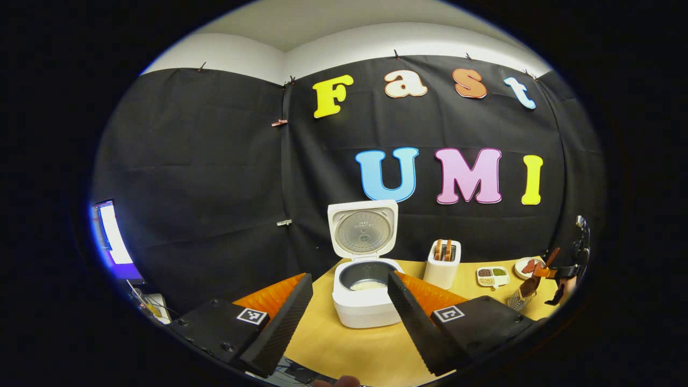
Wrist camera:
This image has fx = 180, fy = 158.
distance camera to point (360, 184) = 91 cm.
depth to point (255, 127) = 88 cm.
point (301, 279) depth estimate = 13 cm.
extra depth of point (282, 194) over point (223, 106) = 41 cm.
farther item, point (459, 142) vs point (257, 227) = Point (257, 227).
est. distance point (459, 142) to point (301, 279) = 88 cm.
